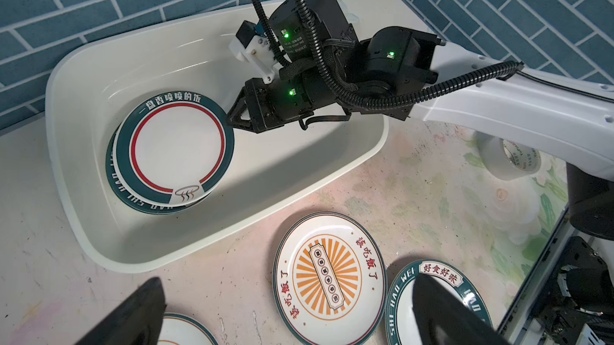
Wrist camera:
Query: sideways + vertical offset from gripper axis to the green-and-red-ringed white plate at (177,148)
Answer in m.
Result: Shift 0.178m left and 0.113m down.
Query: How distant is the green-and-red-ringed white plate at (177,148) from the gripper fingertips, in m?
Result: I estimate 0.377m.
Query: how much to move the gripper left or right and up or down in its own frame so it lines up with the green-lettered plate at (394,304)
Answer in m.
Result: The gripper should go 0.171m right and 0.302m down.
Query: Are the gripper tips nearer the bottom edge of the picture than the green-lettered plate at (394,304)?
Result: No.
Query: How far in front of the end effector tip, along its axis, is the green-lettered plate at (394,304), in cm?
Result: Looks like 18.2cm.
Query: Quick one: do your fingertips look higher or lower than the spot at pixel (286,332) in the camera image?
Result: The fingertips are higher in the camera image.
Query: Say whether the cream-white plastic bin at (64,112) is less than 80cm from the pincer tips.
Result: Yes
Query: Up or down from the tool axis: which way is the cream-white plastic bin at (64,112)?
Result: You'd move down.
